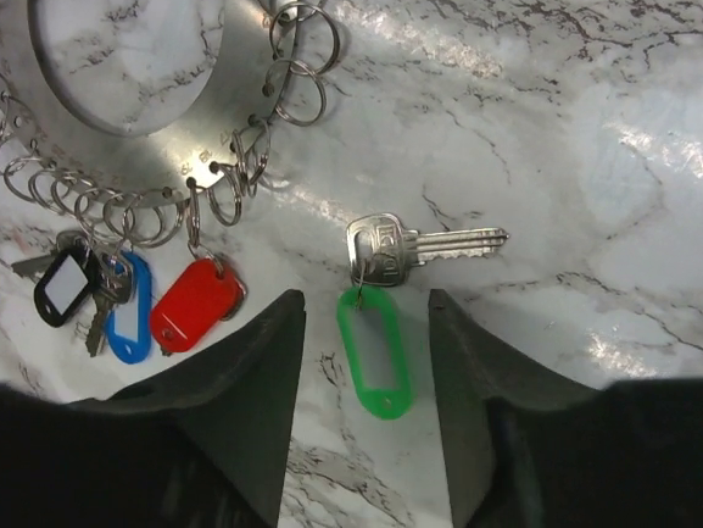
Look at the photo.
Suppose someone at the camera is told the black-tagged key located at (68, 283) is leftward of the red key located at (201, 296). Were they told the truth? Format: JSON
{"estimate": "yes"}
On the horizontal interval spanning the centers of the red key located at (201, 296) and the black-tagged key located at (68, 283), which end, right or left, is the black-tagged key located at (68, 283) at? Format: JSON
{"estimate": "left"}
